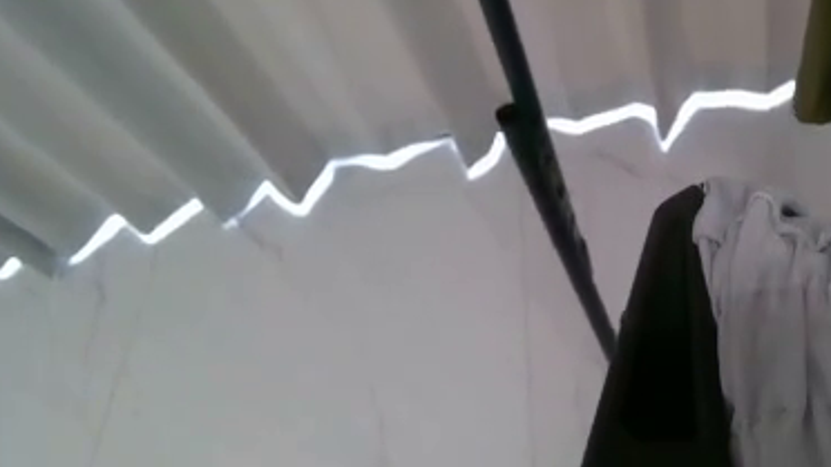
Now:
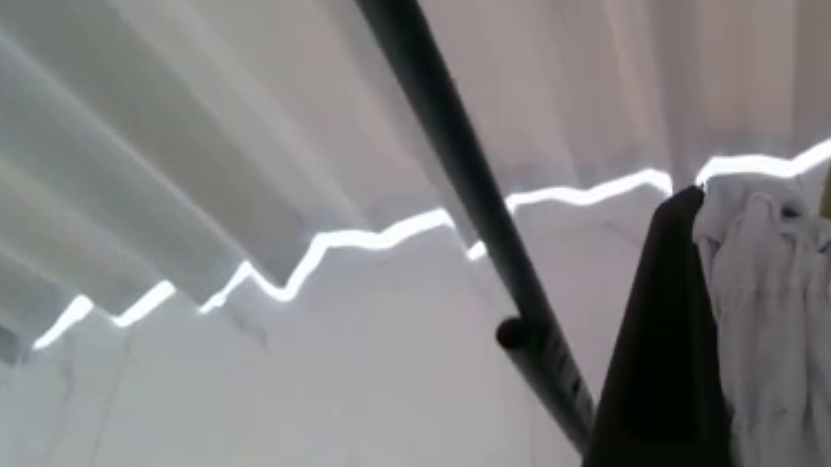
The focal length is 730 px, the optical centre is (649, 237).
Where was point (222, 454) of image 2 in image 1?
[243, 348]
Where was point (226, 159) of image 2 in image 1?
[254, 77]
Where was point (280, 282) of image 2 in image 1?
[296, 197]
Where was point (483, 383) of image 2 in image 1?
[483, 284]
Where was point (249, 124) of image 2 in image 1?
[276, 42]
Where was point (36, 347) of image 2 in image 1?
[72, 263]
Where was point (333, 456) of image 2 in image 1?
[346, 348]
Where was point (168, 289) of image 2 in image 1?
[195, 207]
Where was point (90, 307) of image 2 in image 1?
[122, 225]
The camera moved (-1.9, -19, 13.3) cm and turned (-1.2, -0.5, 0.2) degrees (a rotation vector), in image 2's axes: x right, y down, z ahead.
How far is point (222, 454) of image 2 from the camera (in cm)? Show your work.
Match in image 1: (243, 348)
Lens distortion: small
Corrected for the turn = (243, 348) rotated by (1.2, 0.5, -0.2) degrees = (253, 333)
Parallax in y = 333 - 454 = -121 px
Pixels from centre = 333 - 237 = 96 px
Depth = (focal length * move down - pixels from centre * move ahead) / parallax = (730 * (-19) - 96 * 13.3) / (-121) = (-13870 - 1276.8) / (-121) = -15146.8 / (-121) = 125.2 cm
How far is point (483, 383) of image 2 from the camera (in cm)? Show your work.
Match in image 1: (483, 284)
Lens distortion: small
Corrected for the turn = (483, 284) rotated by (1.2, 0.5, -0.2) degrees = (490, 269)
Parallax in y = 269 - 383 = -114 px
Pixels from centre = 269 - 237 = 32 px
Depth = (focal length * move down - pixels from centre * move ahead) / parallax = (730 * (-19) - 32 * 13.3) / (-114) = (-13870 - 425.6) / (-114) = -14295.6 / (-114) = 125.4 cm
